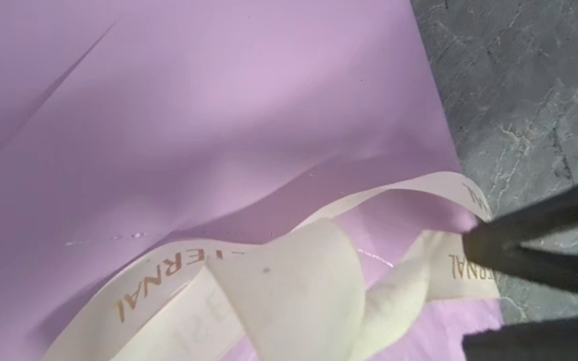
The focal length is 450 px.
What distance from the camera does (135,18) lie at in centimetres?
17.2

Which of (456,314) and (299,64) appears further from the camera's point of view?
(456,314)

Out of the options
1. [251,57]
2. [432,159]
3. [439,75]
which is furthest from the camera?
[439,75]

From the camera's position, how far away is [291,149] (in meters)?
0.192

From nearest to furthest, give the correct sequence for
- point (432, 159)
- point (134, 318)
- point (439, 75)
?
point (134, 318)
point (432, 159)
point (439, 75)

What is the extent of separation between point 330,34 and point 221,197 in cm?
8.1

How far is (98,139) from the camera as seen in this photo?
172 millimetres

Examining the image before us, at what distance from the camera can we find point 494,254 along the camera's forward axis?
15.6 cm

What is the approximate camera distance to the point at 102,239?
0.175 meters

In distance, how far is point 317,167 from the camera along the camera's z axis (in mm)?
196

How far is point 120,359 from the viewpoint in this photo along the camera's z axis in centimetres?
15.0

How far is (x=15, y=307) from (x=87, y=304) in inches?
0.96

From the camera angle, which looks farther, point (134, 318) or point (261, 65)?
point (261, 65)

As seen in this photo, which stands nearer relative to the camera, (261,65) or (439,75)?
(261,65)

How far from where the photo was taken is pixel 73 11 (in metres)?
0.169

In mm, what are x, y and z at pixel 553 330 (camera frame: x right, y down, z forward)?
(66, 35, 113)

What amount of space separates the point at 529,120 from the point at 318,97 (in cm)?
14.1

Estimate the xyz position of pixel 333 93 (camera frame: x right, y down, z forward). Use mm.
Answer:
(20, -36, 197)

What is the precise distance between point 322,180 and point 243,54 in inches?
2.36

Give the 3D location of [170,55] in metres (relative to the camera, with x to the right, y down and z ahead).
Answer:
(-0.046, -0.046, 0.177)

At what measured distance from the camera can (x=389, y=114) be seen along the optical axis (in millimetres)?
209

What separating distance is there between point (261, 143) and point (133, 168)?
5.0cm
